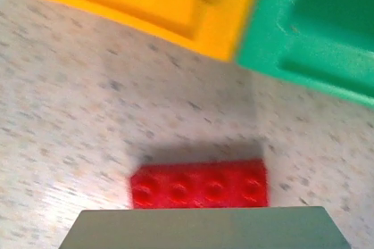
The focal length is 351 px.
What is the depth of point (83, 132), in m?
0.18
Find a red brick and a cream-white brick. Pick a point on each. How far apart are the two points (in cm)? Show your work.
Red brick: pixel (198, 185), depth ≈ 15.6 cm
Cream-white brick: pixel (202, 240), depth ≈ 7.7 cm
Gap across the image ≈ 0.4 cm
Depth gap = 15.6 − 7.7 = 7.9 cm
Distance = √(gap across the image² + depth gap²) = √(0.4² + 7.9²) = 7.9 cm
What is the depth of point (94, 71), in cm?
17.1
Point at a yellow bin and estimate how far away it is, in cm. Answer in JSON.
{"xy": [183, 8], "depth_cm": 12.2}
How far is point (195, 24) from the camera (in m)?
0.12
